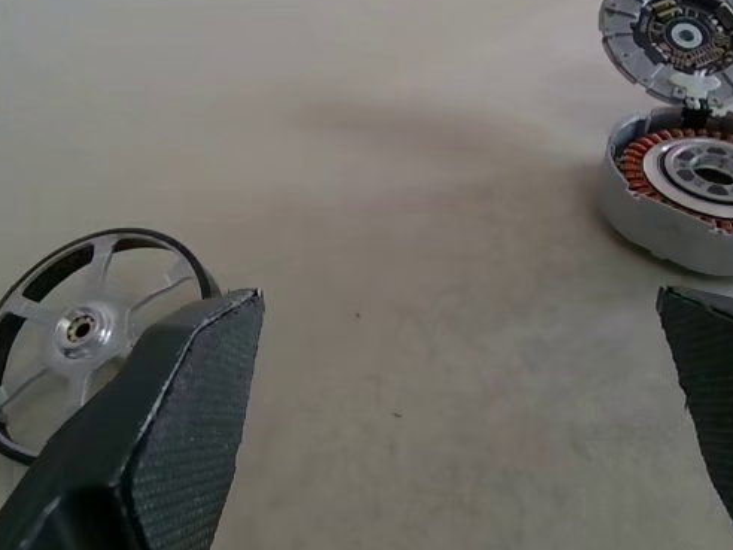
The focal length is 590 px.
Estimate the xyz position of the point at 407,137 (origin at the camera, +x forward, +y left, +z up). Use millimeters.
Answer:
(314, -23, 75)

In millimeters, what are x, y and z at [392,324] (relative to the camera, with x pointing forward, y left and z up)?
(226, -11, -19)

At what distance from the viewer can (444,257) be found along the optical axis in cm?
25.0

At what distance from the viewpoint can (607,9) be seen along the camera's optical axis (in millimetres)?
287

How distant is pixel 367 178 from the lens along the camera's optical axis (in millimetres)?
291

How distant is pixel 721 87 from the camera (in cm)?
26.9

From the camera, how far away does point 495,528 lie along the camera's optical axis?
17.1 cm

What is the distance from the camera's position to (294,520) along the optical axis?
6.93 inches

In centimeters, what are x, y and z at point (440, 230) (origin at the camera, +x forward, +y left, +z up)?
(26.2, -3.4, 2.0)

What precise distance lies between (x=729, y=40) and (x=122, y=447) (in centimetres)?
32.0

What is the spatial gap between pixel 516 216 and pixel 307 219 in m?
0.096

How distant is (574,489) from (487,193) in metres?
0.147

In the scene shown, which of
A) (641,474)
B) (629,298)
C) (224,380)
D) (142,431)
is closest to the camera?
(142,431)

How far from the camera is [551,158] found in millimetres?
296

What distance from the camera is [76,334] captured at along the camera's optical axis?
0.197 m

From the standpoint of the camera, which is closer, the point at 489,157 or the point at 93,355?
the point at 93,355

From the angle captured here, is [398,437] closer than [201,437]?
No

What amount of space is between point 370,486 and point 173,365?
0.416 feet

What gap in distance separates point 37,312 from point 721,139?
30.2cm

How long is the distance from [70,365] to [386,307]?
0.368 feet

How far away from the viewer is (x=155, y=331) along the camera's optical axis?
0.078 meters

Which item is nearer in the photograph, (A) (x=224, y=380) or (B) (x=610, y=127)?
(A) (x=224, y=380)

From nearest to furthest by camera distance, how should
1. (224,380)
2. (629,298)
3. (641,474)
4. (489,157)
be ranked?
(224,380), (641,474), (629,298), (489,157)
